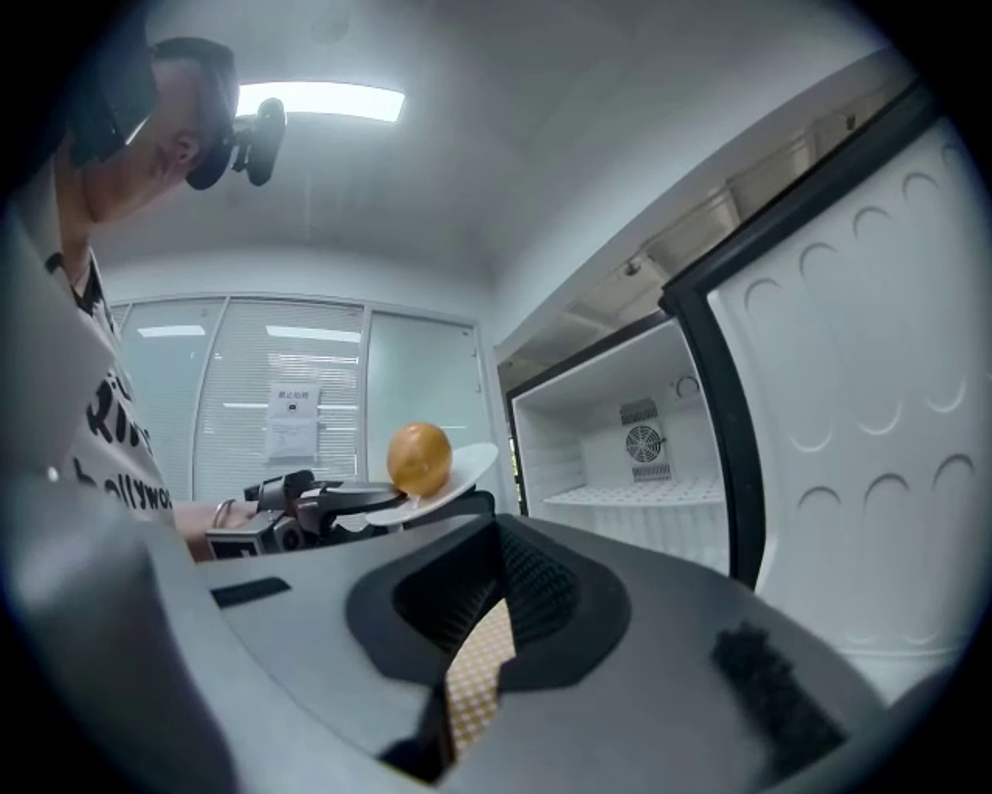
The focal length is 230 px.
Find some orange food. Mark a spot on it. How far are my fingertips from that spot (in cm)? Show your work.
Where the fingertips would meet: pixel (483, 505), depth ≈ 10.7 cm
Orange food: pixel (419, 461), depth ≈ 18.8 cm
Forward = object depth - fingertip depth = 18.8 - 10.7 = 8.1 cm
Right of the fingertips ≈ -5.9 cm
Down from the fingertips ≈ 0.3 cm
Total distance = √(forward² + right² + down²) = √(8.1² + (-5.9)² + 0.3²) = 10.0 cm
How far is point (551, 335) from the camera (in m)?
3.731
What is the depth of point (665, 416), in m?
0.424
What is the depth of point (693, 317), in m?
0.186
